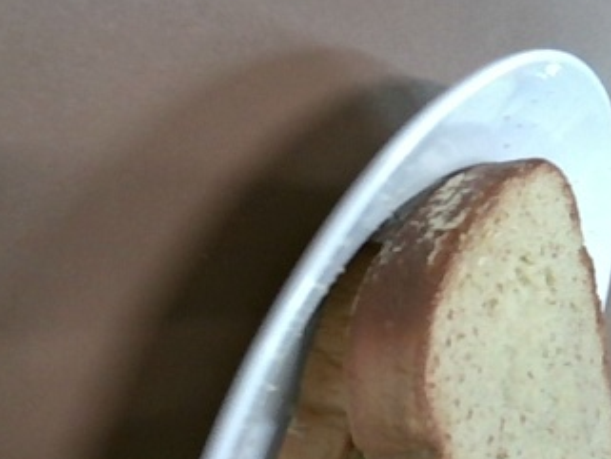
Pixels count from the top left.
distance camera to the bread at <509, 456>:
16.5cm
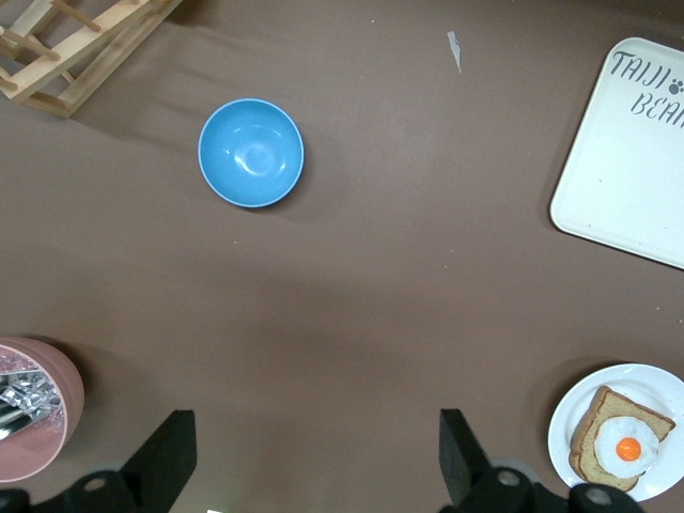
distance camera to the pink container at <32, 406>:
59.2cm
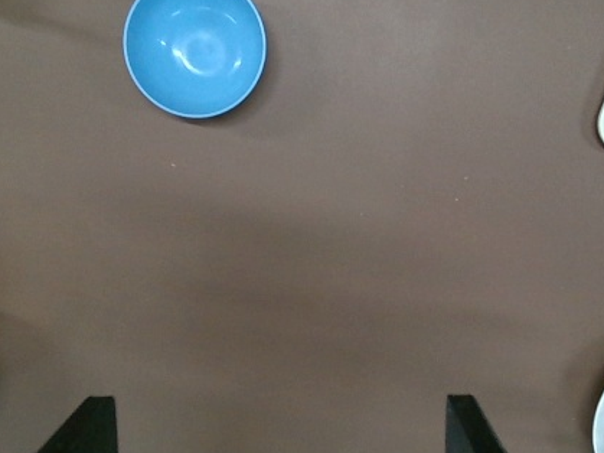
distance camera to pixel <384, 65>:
55.6cm
